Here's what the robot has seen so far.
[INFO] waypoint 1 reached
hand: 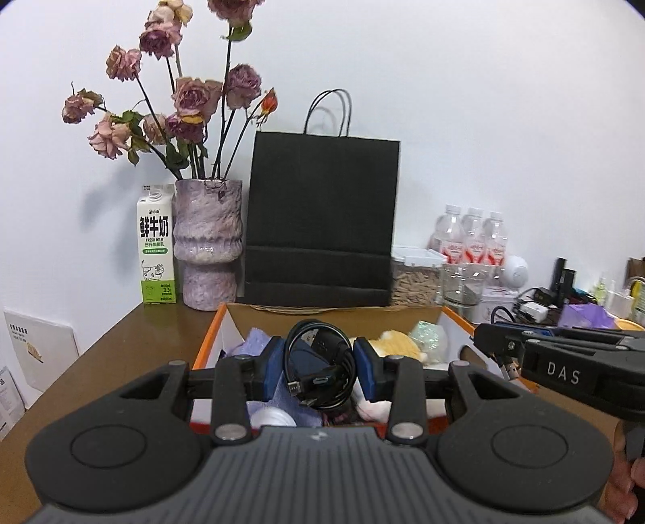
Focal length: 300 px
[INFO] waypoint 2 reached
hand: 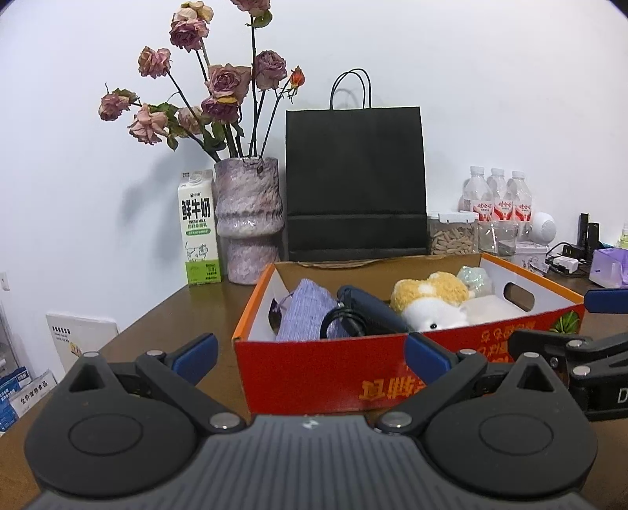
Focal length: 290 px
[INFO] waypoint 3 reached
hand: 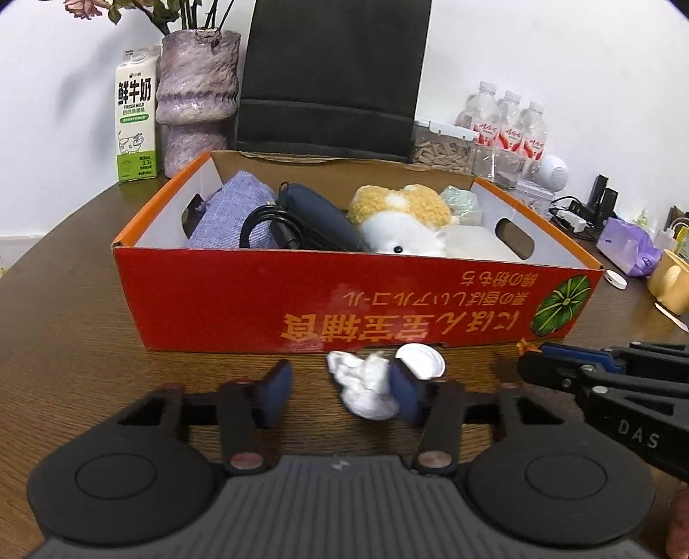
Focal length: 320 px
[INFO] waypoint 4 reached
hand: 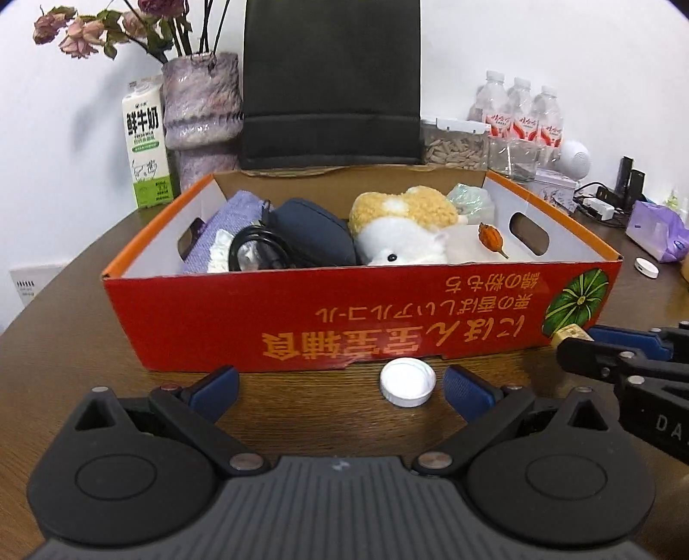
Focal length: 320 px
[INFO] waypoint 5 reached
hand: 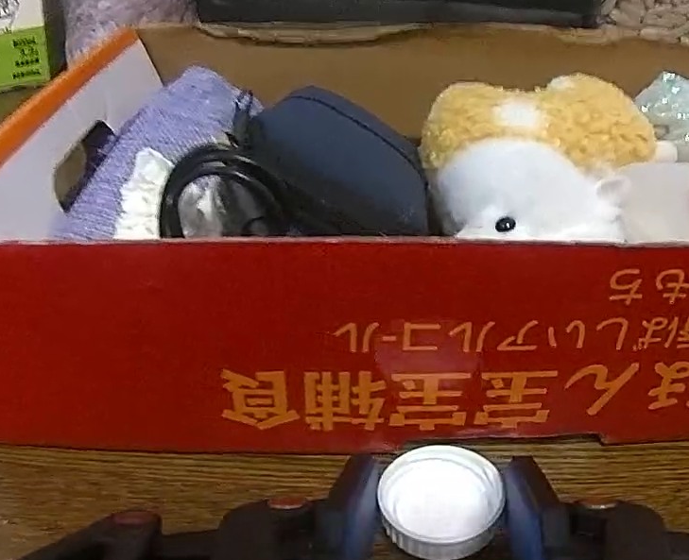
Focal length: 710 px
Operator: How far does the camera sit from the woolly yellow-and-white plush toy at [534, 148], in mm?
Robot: ~252mm
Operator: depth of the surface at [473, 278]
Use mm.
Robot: ~156mm
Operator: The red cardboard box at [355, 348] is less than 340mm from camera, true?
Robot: yes
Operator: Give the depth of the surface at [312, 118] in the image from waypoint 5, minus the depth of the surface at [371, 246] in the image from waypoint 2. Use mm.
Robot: -291mm
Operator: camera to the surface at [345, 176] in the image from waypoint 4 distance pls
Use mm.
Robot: ~344mm
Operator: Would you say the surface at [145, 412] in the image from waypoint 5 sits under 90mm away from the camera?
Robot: no
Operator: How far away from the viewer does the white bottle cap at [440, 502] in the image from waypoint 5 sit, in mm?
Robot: ~136mm
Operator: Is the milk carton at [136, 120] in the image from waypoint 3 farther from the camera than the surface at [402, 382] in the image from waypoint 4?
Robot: yes
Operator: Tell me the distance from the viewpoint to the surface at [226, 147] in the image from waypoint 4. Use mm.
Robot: ~449mm
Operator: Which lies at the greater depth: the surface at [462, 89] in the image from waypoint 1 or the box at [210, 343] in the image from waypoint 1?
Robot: the surface at [462, 89] in the image from waypoint 1
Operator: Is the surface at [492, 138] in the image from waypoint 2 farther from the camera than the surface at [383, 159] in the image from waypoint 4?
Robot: yes
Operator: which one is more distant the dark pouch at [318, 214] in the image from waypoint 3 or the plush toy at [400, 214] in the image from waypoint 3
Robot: the plush toy
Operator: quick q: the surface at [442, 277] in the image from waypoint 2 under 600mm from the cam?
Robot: yes
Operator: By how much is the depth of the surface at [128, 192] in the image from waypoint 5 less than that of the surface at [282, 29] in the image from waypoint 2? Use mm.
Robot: 310mm
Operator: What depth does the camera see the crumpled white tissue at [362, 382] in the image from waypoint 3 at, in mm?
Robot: ~156mm
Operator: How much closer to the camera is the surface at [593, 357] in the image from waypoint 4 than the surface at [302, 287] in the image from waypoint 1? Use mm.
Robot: 411mm
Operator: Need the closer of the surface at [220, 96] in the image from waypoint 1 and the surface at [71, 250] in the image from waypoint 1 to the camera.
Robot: the surface at [220, 96] in the image from waypoint 1
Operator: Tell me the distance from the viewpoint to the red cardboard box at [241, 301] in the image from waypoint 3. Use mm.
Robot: ~155mm
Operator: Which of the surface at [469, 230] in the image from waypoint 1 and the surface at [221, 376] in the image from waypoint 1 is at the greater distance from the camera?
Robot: the surface at [469, 230] in the image from waypoint 1
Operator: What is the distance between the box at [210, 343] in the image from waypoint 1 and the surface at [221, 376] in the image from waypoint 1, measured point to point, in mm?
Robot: ~231mm
